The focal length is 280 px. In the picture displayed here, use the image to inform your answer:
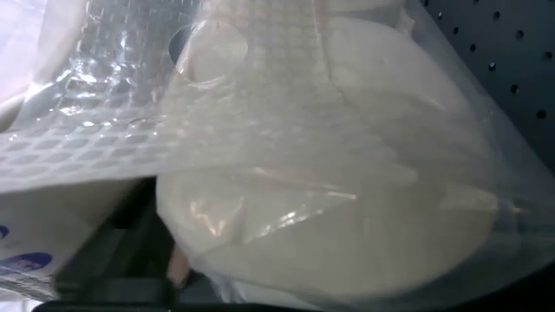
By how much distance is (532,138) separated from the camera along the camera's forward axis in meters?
0.168

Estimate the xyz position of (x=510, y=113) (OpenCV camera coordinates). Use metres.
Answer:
(0.147, -0.026, 0.180)

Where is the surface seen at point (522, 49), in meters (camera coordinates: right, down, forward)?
(0.151, -0.065, 0.176)

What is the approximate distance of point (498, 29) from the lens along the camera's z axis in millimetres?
189

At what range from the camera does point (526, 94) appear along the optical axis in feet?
0.568

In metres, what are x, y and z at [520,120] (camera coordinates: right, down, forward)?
(0.149, -0.021, 0.175)

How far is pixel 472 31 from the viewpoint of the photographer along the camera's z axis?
204 millimetres

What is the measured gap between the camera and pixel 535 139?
16.7 cm

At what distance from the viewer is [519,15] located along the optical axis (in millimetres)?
178

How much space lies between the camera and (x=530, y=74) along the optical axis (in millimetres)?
172

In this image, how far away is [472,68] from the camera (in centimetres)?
20.3

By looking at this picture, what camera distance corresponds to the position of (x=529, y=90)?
17.2 cm
